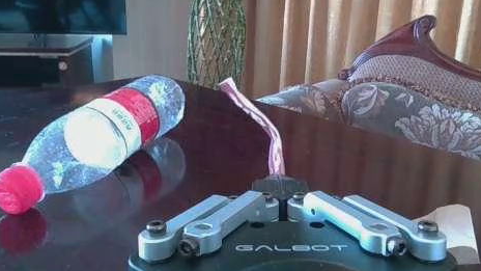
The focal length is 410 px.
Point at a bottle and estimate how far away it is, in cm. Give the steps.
Pixel: (89, 140)
Endpoints: (70, 112), (104, 176)
Size in pixels = √((104 - 70)² + (176 - 112)²) = 72 px
Actual size ≈ 6.1 cm
Distance from the camera = focal length × actual size / size in pixels = 410 × 6.1 / 72 = 34.7 cm
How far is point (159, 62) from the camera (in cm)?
287.2
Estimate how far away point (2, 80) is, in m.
2.168
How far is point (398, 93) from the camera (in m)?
1.401
